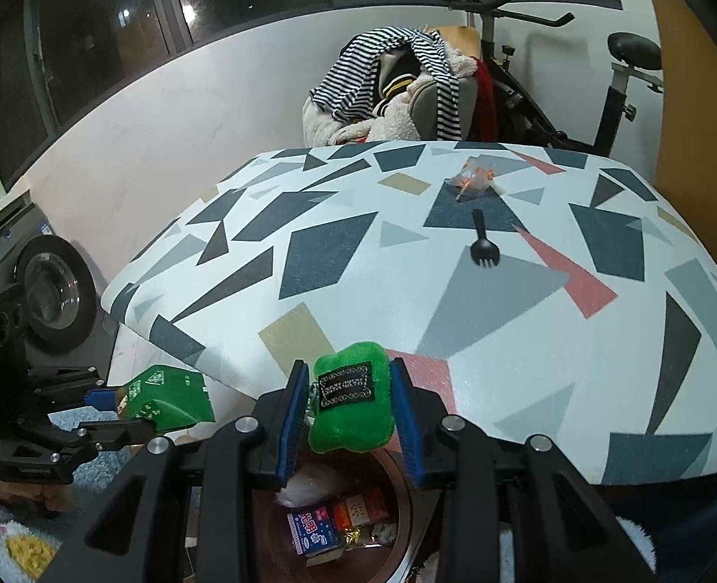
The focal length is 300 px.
Input: how far the spot at pixel <380, 407> from the spot at pixel <259, 129>
In mm, please.
Output: 1245 millimeters
Input: depth of the spot at pixel <523, 425>
In mm, please.
Output: 146 millimeters
Input: Need the farther of the spot at pixel <565, 143> and the spot at pixel <394, 297> from the camera.
Output: the spot at pixel <565, 143>
Input: what is the distance from camera to the spot at pixel <345, 479> minus the distance to the spot at pixel <380, 407>
In mm, please.
Output: 308 millimeters
Input: Need depth of the spot at pixel <491, 235> from the camera. In mm, please.
Output: 282 millimeters
Input: Where along the depth axis is the spot at pixel <259, 129>, counting from the camera, in mm?
Output: 1043 millimeters
